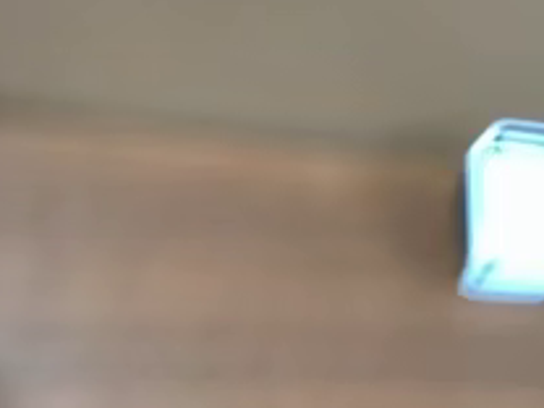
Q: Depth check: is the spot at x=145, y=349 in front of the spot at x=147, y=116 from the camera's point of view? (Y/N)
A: Y
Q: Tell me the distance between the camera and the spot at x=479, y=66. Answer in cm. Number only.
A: 71.1
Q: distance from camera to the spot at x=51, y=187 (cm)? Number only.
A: 72.6
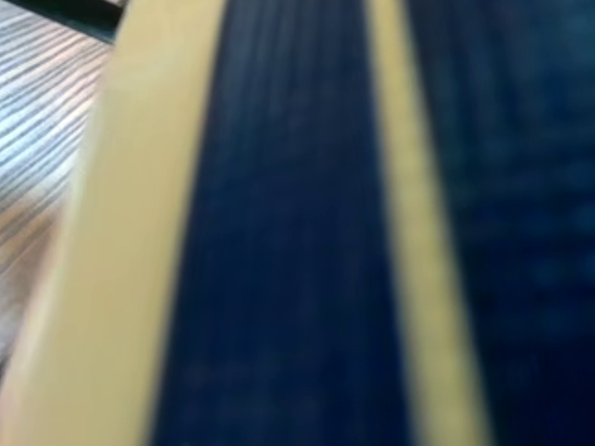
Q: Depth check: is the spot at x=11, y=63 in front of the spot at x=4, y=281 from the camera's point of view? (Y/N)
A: Y
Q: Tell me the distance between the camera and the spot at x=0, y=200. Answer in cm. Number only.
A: 29.6
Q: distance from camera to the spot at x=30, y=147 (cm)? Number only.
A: 30.4
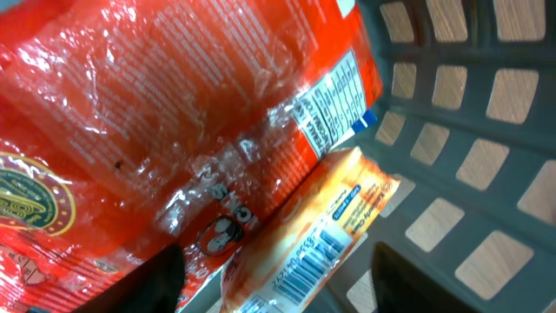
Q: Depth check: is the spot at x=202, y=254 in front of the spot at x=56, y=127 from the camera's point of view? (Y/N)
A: N
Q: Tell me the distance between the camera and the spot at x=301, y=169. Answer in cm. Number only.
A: 10.4
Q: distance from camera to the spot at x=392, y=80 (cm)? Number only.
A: 14.1
